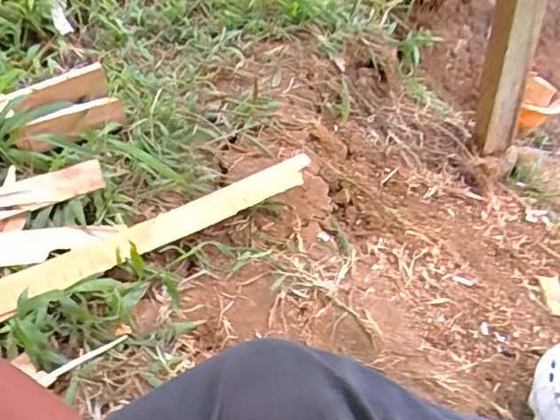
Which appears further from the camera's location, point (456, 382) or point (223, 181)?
point (223, 181)

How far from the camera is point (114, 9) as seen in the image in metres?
1.408

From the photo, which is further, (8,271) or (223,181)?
(223,181)

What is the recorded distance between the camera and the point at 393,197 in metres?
1.109

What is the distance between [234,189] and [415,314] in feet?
1.145

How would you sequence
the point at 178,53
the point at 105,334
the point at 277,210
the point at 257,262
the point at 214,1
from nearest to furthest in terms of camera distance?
the point at 105,334, the point at 257,262, the point at 277,210, the point at 178,53, the point at 214,1

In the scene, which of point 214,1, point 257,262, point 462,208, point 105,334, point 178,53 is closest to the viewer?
point 105,334

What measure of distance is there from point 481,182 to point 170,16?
87.4cm

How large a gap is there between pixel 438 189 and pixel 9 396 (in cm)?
101.8

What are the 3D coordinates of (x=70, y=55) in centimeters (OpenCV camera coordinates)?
(-49.1, -36.2, 123.3)

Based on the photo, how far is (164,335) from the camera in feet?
2.387

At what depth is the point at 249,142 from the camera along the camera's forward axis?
1016mm

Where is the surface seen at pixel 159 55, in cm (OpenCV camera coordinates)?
(-29.3, -37.6, 128.2)

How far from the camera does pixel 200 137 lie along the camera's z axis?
1009mm

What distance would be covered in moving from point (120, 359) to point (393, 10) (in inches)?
71.67

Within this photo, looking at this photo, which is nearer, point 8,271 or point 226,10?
point 8,271

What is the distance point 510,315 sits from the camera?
3.060ft

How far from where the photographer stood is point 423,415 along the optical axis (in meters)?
0.471

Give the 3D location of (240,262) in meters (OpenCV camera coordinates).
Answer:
(-0.061, 0.080, 0.813)

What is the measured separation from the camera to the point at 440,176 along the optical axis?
120.4 cm

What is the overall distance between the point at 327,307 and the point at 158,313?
24.5 centimetres

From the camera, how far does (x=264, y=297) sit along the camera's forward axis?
0.786 metres

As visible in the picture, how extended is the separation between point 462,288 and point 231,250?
42.2 cm
